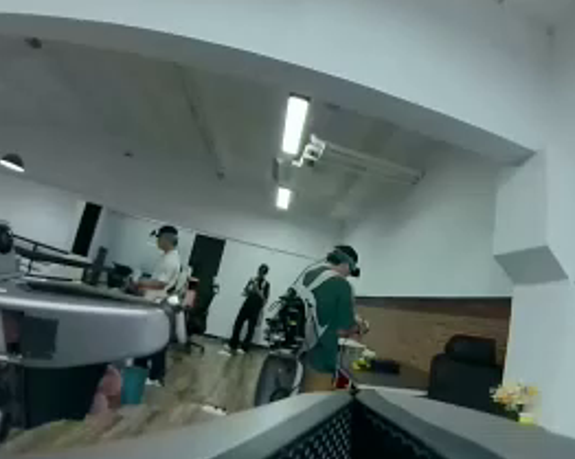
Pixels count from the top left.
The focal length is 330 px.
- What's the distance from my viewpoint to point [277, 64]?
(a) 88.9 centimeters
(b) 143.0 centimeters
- b
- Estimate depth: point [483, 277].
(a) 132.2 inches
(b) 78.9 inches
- b
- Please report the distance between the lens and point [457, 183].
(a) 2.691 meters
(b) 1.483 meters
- a
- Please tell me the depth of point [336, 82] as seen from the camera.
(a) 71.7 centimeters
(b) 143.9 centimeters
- b
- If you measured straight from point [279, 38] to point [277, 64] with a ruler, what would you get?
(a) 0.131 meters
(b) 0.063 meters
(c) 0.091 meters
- a
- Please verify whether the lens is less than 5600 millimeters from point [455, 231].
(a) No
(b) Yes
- b
